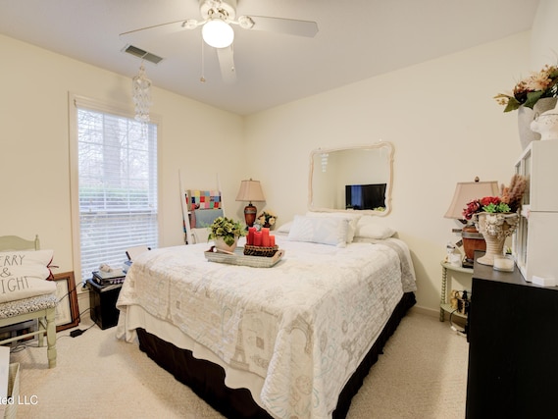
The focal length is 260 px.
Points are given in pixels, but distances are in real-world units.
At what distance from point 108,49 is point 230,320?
268 centimetres

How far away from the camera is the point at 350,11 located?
1.94 metres

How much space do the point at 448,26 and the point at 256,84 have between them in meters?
1.93

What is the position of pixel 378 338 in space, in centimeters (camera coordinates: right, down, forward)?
(70, 91, 187)

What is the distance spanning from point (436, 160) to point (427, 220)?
0.62 meters

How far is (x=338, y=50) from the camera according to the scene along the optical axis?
247cm

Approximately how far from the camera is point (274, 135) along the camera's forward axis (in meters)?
3.99

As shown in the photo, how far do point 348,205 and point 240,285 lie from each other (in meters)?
2.22

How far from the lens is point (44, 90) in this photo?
2341 millimetres

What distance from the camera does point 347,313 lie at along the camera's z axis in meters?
1.39

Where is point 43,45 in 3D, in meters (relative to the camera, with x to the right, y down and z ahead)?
(-2.16, -1.50, 2.27)

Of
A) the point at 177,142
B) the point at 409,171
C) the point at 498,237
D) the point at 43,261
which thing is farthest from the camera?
the point at 177,142

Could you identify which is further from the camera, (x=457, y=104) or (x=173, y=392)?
(x=457, y=104)

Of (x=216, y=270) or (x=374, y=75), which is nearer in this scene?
(x=216, y=270)

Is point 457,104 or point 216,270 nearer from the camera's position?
point 216,270

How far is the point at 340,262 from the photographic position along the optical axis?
1.81 meters

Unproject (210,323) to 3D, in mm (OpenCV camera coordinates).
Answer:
(-386, 635, 1424)

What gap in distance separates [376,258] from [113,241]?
2.76 meters

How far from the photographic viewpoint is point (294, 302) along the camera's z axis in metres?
1.16

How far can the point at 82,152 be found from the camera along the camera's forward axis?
261cm

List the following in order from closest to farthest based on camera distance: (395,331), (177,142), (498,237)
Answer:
(498,237) < (395,331) < (177,142)

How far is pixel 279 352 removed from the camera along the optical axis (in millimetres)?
1057

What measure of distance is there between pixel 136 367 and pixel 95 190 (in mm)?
1877
